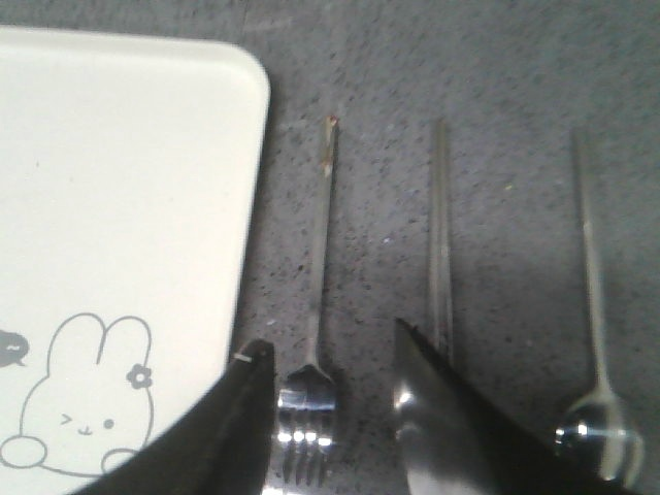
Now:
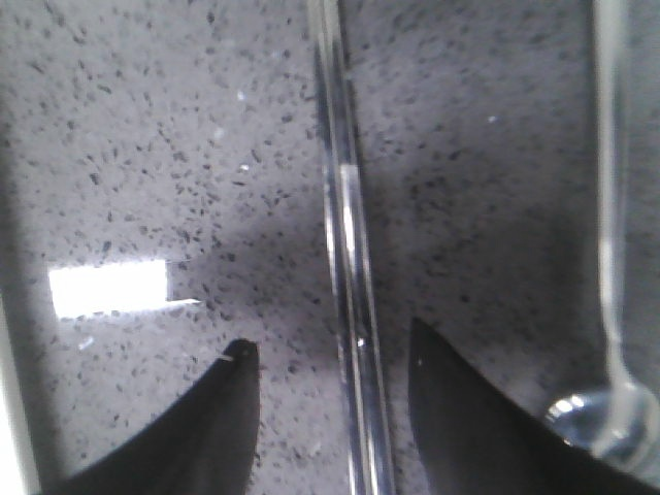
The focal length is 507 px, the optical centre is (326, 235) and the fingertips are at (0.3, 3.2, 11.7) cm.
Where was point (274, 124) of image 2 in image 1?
[405, 222]
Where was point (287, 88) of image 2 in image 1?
[414, 206]
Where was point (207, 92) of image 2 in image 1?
[373, 201]
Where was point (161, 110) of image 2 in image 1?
[347, 206]
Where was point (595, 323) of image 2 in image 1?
[591, 365]
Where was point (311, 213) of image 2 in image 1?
[419, 271]
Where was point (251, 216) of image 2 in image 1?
[384, 266]
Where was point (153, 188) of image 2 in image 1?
[333, 242]
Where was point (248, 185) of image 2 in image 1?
[385, 249]
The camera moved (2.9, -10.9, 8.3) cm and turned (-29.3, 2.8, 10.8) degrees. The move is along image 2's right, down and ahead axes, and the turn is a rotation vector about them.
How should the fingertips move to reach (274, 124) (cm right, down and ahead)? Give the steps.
Match in image 1: (405, 222)
Lens distortion: small
Corrected for the turn = (405, 222) rotated by (29.3, -2.8, -10.8) degrees = (359, -80)
Disparity in y = -80 - 124 = -204 px
Pixels from centre = -80 - 235 = -315 px
Depth = (focal length * move down - pixels from centre * move ahead) / disparity = (507 * (-10.9) - (-315) * 8.3) / (-204) = (-5526.3 - (-2614.5)) / (-204) = -2911.8 / (-204) = 14.3 cm
Right of the camera = (x - centre x) * depth / focal length = (274 - 326) * 14.3 / 507 = -1.5 cm
Down from the camera = (y - centre y) * depth / focal length = (124 - 235) * 14.3 / 507 = -3.1 cm
From the fingertips = (right, down, depth) - fingertips = (-1.5, -3.1, 14.3) - (0.3, 3.2, 11.7) = (-1.8, -6.3, 2.6) cm
Between the fingers? no
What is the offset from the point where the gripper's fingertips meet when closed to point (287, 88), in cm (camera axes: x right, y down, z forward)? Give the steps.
Match in image 1: (414, 206)
Lens distortion: small
Corrected for the turn = (414, 206) rotated by (29.3, -2.8, -10.8) degrees = (366, -104)
Disparity in y = -104 - 88 = -192 px
Pixels from centre = -104 - 235 = -339 px
Depth = (focal length * move down - pixels from centre * move ahead) / disparity = (507 * (-10.9) - (-339) * 8.3) / (-192) = (-5526.3 - (-2813.7)) / (-192) = -2712.6 / (-192) = 14.1 cm
Right of the camera = (x - centre x) * depth / focal length = (287 - 326) * 14.1 / 507 = -1.1 cm
Down from the camera = (y - centre y) * depth / focal length = (88 - 235) * 14.1 / 507 = -4.1 cm
From the fingertips = (right, down, depth) - fingertips = (-1.1, -4.1, 14.1) - (0.3, 3.2, 11.7) = (-1.4, -7.3, 2.4) cm
Between the fingers? no
